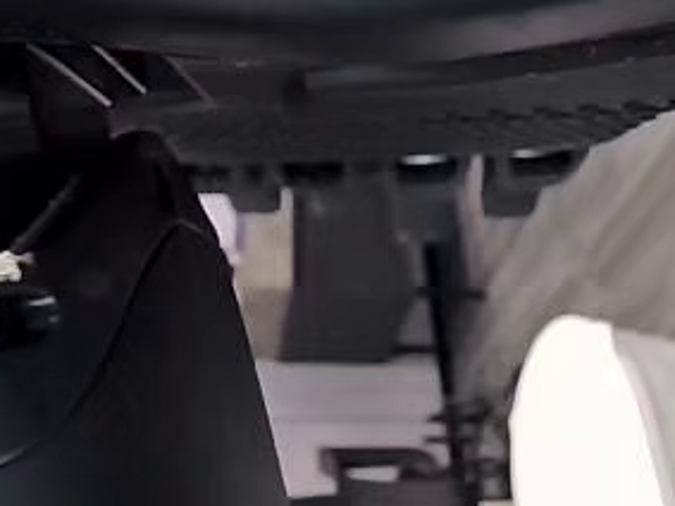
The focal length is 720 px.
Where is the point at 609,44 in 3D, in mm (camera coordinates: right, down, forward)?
(23, -18, 64)

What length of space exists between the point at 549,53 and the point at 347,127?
0.98 inches

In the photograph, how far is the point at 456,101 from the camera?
74 millimetres

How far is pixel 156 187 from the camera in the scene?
0.227 ft

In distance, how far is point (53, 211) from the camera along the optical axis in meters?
0.062

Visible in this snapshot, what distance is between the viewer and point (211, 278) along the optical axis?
7.4 cm

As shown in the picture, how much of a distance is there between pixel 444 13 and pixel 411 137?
0.031 meters

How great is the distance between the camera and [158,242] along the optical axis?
67mm

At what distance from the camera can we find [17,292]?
0.183 ft

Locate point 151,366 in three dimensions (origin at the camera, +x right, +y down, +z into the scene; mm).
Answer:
(-17, 10, 64)

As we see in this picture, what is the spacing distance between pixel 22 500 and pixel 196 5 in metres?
0.042

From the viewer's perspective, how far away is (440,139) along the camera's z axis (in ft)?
0.283

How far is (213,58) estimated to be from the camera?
0.212 ft

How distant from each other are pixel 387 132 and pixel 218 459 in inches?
1.59

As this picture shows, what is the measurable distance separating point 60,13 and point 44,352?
0.089ft

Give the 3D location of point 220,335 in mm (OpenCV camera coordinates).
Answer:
(-13, 9, 76)

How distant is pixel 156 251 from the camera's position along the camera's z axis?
6.6 centimetres
